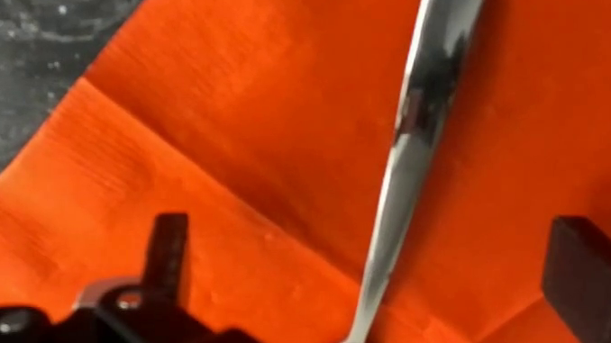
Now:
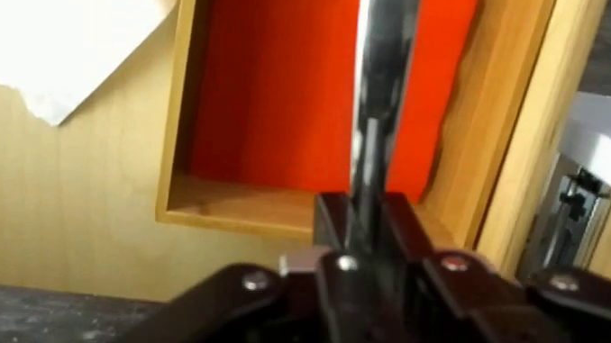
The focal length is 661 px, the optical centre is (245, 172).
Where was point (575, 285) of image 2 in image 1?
on the gripper
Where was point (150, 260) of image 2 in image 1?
out of view
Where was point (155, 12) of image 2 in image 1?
out of view
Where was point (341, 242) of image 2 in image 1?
on the gripper
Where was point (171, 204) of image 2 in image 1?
out of view
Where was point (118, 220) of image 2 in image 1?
out of view
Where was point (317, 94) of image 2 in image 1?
out of view
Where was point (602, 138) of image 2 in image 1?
out of view
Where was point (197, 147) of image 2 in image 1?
out of view
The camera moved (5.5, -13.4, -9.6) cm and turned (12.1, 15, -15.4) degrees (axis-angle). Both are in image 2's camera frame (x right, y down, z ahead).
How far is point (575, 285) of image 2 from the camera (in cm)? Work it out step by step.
In image 1: it moves with the camera, so can't triangulate
Depth ≈ 11.9 cm
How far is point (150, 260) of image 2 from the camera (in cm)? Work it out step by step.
In image 1: out of view, so can't triangulate
Depth ≈ 37.9 cm
